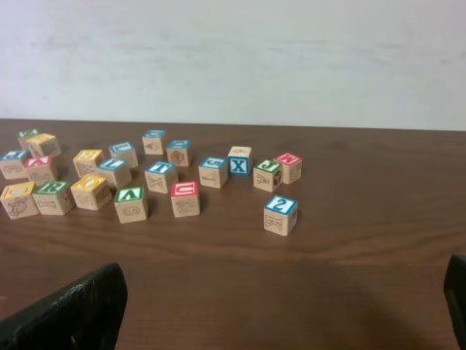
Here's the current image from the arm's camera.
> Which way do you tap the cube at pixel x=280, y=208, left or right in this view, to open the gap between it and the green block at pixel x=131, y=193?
Right.
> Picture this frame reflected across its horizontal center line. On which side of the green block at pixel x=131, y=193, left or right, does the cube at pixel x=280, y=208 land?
Right.
